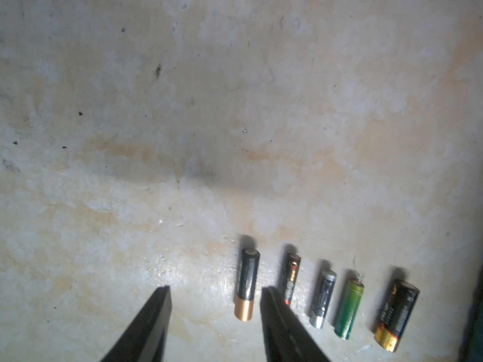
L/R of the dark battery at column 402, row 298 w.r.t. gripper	Right
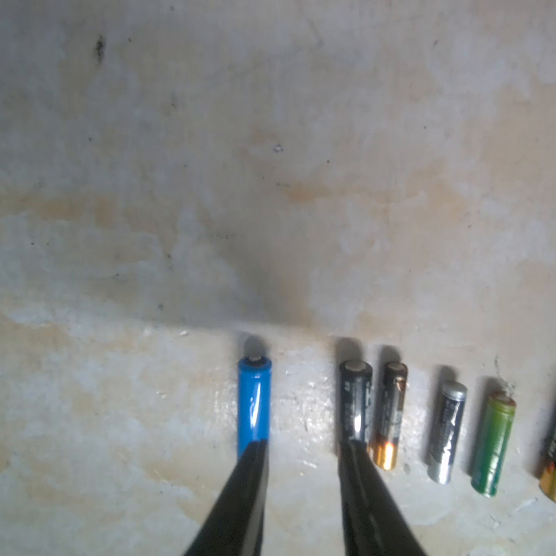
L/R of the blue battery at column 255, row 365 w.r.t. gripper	Left
